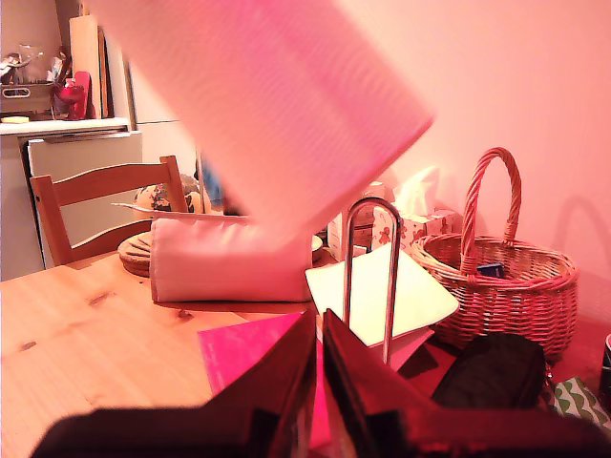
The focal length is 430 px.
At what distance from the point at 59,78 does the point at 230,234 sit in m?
1.942

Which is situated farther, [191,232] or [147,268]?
[147,268]

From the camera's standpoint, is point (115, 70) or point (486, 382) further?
point (115, 70)

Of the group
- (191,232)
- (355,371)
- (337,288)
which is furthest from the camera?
(191,232)

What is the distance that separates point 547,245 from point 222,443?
75.2 cm

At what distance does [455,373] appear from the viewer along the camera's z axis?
46.4 cm

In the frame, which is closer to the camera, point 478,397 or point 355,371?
point 355,371

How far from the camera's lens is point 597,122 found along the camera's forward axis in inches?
23.87

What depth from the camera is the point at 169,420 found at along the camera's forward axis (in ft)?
0.182

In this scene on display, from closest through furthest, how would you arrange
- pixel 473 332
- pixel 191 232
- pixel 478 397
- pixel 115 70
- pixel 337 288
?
1. pixel 478 397
2. pixel 473 332
3. pixel 337 288
4. pixel 191 232
5. pixel 115 70

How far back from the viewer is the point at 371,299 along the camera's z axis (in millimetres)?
558

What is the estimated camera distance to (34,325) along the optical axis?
631 millimetres

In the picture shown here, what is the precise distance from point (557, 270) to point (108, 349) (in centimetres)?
61.5

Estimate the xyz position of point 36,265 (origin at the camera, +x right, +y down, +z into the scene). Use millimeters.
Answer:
(-1096, 136, 1729)

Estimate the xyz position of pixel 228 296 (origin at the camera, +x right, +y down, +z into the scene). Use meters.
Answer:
(-0.134, 0.104, 0.692)

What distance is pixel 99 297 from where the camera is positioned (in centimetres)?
71.4

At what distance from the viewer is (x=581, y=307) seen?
2.232 ft

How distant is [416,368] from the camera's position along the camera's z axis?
0.544 meters

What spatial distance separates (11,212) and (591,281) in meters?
1.848

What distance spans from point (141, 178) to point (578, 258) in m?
0.867

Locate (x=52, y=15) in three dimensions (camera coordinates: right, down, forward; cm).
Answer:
(-122.6, -101.7, 203.4)

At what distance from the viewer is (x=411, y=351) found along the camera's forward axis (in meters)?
0.494

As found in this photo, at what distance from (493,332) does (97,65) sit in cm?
198.0
